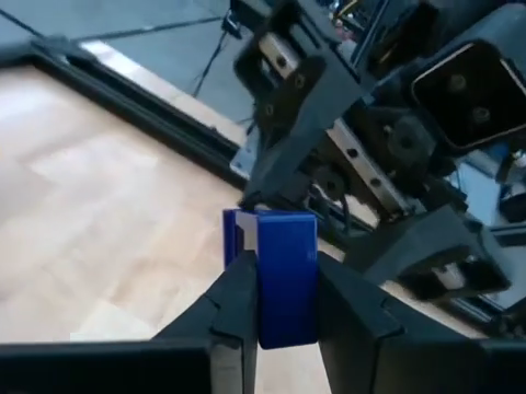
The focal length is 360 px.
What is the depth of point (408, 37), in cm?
18.4
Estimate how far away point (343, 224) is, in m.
0.466
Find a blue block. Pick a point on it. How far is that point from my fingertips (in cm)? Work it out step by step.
Where the fingertips would meet: pixel (281, 263), depth ≈ 11.0 cm
Blue block: pixel (285, 278), depth ≈ 8.8 cm
Ahead = object depth - fingertip depth = 8.8 - 11.0 = -2.2 cm
Right of the fingertips ≈ -0.1 cm
Down from the fingertips ≈ 0.0 cm
Straight-line distance = √(ahead² + right² + down²) = √((-2.2)² + (-0.1)² + 0.0²) = 2.2 cm
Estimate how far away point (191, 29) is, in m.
3.836
